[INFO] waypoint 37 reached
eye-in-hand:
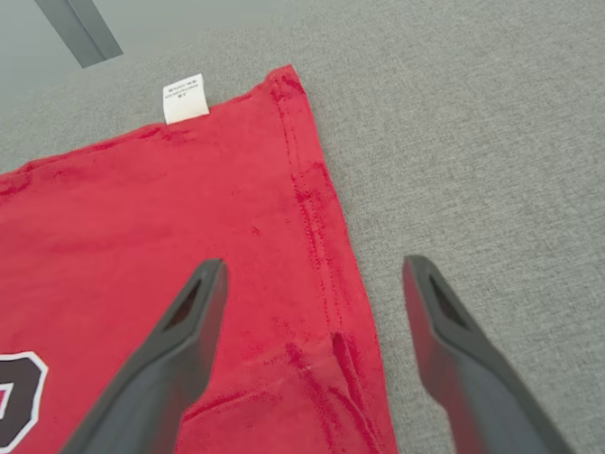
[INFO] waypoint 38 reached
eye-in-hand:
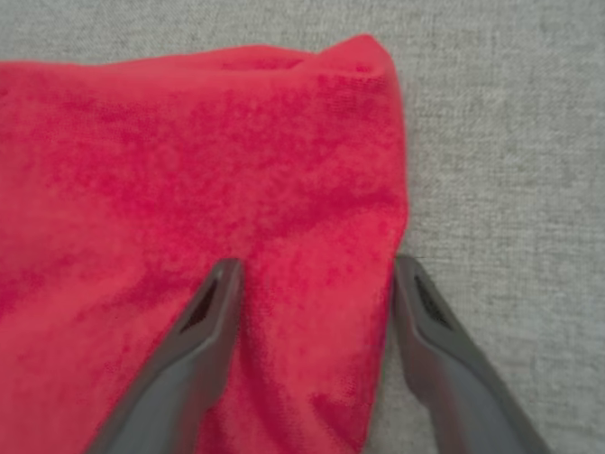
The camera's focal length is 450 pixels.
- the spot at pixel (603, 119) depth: 10.0 centimetres.
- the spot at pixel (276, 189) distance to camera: 10.6 centimetres.
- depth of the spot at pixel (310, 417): 8.7 centimetres.
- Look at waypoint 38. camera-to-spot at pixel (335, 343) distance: 9.2 centimetres.
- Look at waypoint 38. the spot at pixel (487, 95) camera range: 10.8 centimetres.
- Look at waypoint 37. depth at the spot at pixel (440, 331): 8.3 centimetres.
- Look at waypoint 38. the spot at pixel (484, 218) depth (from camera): 9.7 centimetres.
